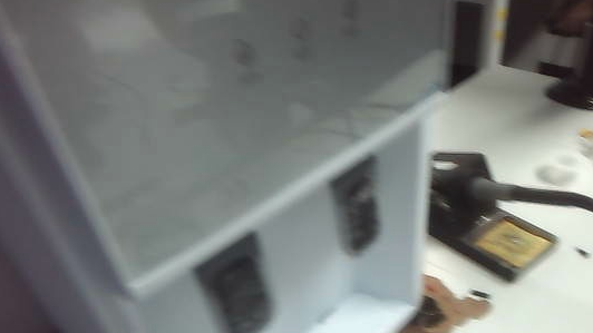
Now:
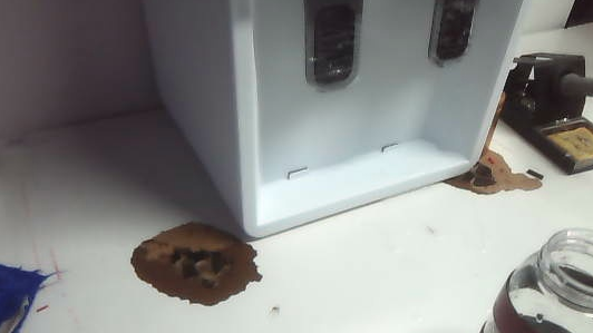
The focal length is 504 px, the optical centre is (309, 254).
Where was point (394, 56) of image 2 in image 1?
[306, 250]
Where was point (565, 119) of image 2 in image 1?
[485, 217]
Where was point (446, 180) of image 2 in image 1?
out of view
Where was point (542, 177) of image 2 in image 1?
[488, 296]
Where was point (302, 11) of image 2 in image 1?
[197, 291]
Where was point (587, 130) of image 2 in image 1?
[511, 225]
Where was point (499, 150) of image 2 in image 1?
[435, 272]
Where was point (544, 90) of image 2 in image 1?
[457, 197]
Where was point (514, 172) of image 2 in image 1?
[458, 297]
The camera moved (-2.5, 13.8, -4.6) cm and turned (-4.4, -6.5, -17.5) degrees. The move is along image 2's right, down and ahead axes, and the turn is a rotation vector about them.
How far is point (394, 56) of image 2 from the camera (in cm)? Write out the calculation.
Same point in image 1: (306, 250)
Lens distortion: small
Corrected for the turn = (306, 250) rotated by (4.4, 6.5, 17.5) degrees = (370, 220)
Shift in y = 220 − 56 = 164 px
Pixels from centre = 220 − 254 = -34 px
Depth = (focal length × move down − pixels from centre × move ahead) ÷ shift = (504 × 13.8 − (-34) × (-4.6)) ÷ 164 = (6955.2 − 156.4) ÷ 164 = 6798.8 ÷ 164 = 41.5 cm
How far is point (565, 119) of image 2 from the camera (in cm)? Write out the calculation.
Same point in image 1: (485, 217)
Lens distortion: small
Corrected for the turn = (485, 217) rotated by (4.4, 6.5, 17.5) degrees = (562, 242)
Shift in y = 242 − 119 = 123 px
Pixels from centre = 242 − 254 = -12 px
Depth = (focal length × move down − pixels from centre × move ahead) ÷ shift = (504 × 13.8 − (-12) × (-4.6)) ÷ 123 = (6955.2 − 55.2) ÷ 123 = 6900 ÷ 123 = 56.1 cm
